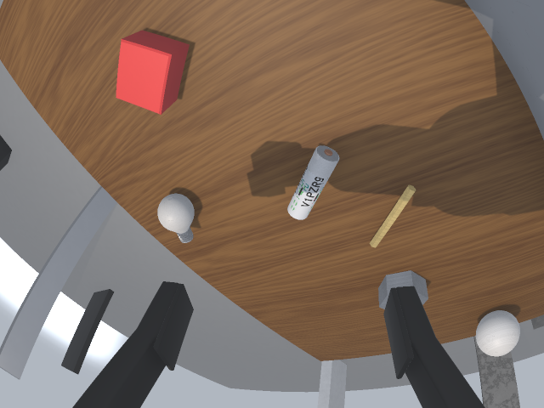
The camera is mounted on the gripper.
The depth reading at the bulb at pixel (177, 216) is 7.7 in.
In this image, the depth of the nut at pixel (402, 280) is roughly 8.8 in.
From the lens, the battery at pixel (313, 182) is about 6.5 in away.
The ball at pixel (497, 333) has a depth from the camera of 8.8 in.
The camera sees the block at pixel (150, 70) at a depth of 5.0 in.
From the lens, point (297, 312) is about 12.2 in away.
